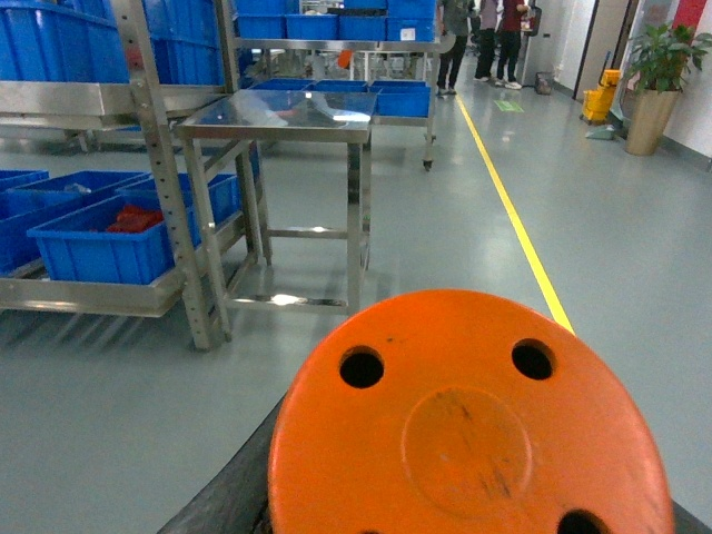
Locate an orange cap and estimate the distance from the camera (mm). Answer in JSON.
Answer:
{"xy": [467, 434], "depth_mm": 73}

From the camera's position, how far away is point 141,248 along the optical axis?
1.28 meters

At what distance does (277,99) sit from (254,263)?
2.681ft

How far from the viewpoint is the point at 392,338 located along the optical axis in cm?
8.3

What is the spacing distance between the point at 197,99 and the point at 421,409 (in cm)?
159.8

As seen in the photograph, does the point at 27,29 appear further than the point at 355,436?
Yes

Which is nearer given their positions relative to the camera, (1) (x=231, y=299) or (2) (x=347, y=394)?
(2) (x=347, y=394)

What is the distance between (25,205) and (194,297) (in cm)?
85.7

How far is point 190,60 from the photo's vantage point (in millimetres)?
1523

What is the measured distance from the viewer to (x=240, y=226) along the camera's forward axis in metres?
2.03

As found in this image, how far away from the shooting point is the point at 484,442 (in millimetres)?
72

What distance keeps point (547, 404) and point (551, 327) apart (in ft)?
0.05

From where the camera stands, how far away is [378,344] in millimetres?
82

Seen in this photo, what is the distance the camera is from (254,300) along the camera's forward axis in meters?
1.56

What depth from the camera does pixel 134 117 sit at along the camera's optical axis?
45.64 inches

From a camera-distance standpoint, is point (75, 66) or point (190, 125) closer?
point (75, 66)

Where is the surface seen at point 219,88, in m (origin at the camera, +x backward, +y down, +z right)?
(-1.694, -0.720, -0.547)

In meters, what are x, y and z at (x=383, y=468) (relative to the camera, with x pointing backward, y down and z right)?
(-0.070, 0.030, 0.003)
